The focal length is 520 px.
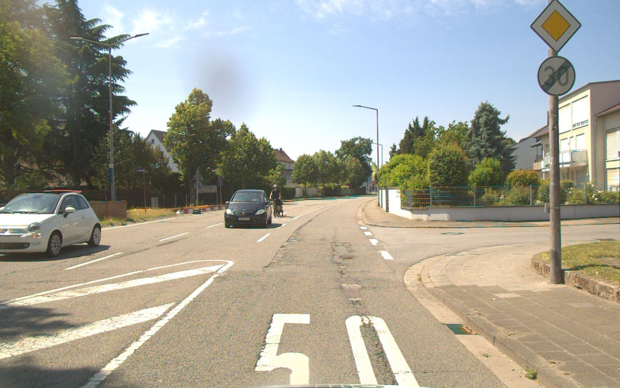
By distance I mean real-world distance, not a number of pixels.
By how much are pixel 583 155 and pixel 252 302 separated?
4213cm

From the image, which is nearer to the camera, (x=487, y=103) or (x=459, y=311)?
(x=459, y=311)

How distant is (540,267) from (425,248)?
4880 mm

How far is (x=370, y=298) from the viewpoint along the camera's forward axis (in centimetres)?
772

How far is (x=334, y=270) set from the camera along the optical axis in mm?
10206

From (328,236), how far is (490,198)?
33.4ft

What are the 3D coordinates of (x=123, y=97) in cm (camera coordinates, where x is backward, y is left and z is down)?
(-4636, 1703, -790)

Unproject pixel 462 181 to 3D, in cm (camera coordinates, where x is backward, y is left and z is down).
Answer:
(-2404, -682, -40)

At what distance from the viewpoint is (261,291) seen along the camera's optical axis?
8251 millimetres

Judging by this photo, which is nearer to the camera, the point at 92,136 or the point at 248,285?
the point at 248,285

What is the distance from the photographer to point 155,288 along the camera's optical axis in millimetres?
8350

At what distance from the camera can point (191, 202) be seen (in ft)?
172

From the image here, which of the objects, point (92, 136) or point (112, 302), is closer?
point (112, 302)

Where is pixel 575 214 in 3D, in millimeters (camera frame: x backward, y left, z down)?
(-23278, -11651, 1015)

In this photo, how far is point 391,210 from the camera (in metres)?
31.9

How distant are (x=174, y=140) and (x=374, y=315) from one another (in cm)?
4560

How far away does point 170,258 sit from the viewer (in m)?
12.0

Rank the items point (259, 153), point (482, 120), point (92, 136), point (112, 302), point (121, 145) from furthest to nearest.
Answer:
point (482, 120), point (259, 153), point (92, 136), point (121, 145), point (112, 302)

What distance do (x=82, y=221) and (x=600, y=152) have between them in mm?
40506

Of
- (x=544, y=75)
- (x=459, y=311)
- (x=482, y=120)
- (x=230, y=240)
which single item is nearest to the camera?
(x=459, y=311)

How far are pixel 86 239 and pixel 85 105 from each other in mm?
32456

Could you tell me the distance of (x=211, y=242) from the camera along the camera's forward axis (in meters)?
15.8

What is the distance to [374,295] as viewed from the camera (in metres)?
8.02
